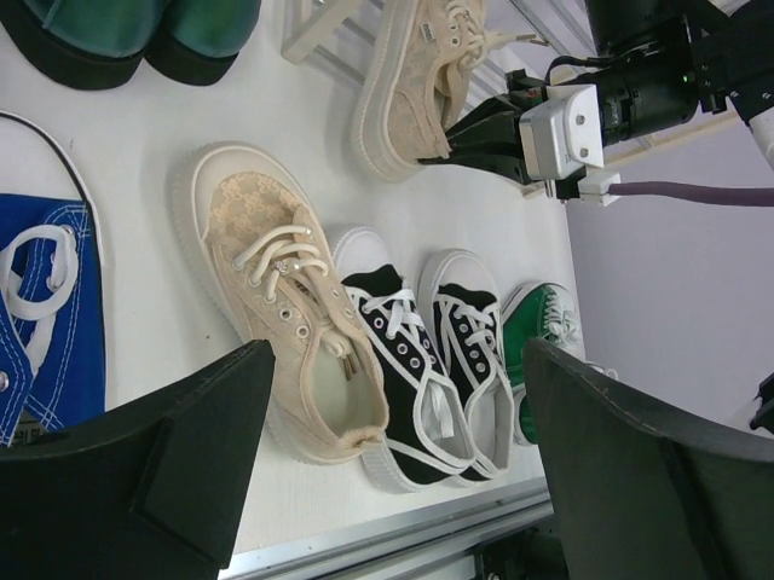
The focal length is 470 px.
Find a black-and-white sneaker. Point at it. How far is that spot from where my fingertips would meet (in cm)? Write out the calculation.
Where the fingertips would meet: at (396, 351), depth: about 14.9 cm
Black-and-white sneaker: at (428, 447), depth: about 37.8 cm
Forward = object depth - fingertip depth = 37.8 - 14.9 = 22.9 cm
Right of the fingertips: about 2.8 cm
Down from the fingertips: about 10.7 cm
Distance = sqrt(forward^2 + right^2 + down^2) = sqrt(22.9^2 + 2.8^2 + 10.7^2) = 25.4 cm
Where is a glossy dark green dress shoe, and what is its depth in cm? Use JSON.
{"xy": [200, 39], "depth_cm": 33.6}
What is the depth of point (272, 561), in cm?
35.8
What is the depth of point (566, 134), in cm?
27.5
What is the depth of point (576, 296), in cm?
82.4
